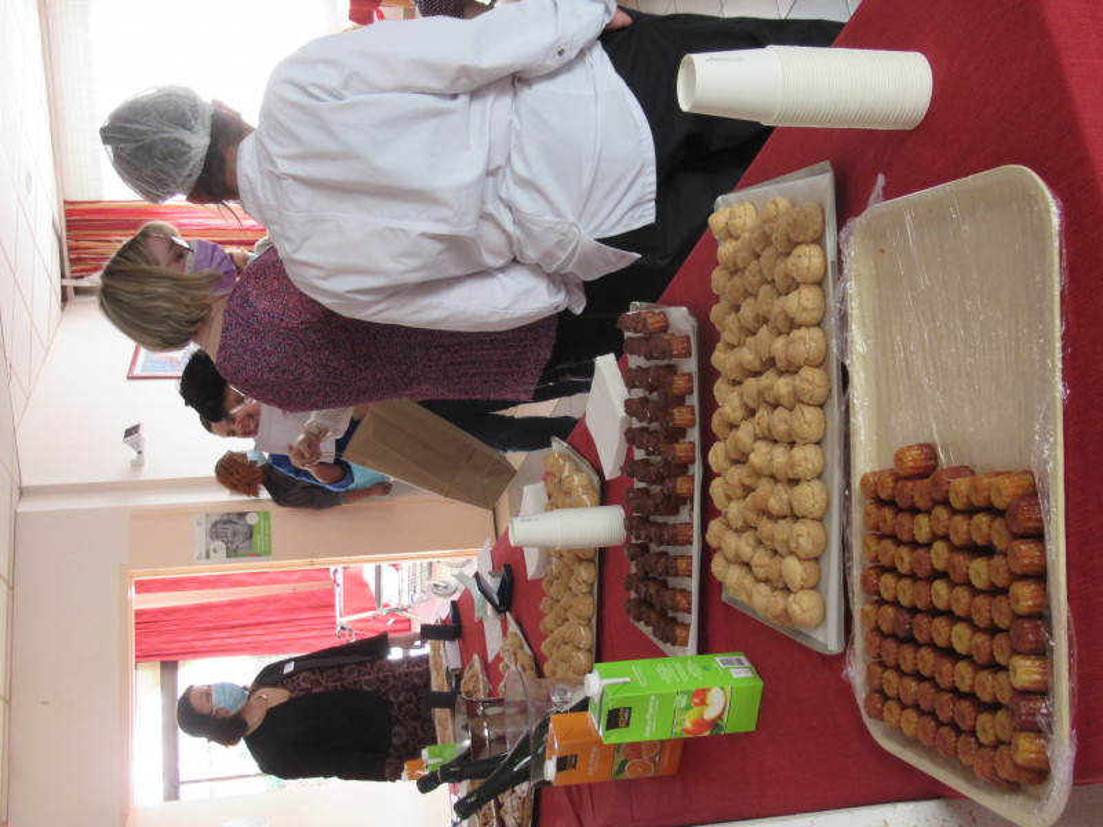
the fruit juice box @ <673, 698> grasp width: 0.09 m
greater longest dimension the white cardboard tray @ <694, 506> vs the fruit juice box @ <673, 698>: the white cardboard tray
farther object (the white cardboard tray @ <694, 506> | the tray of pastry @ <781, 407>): the white cardboard tray
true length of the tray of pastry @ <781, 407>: 0.51 m
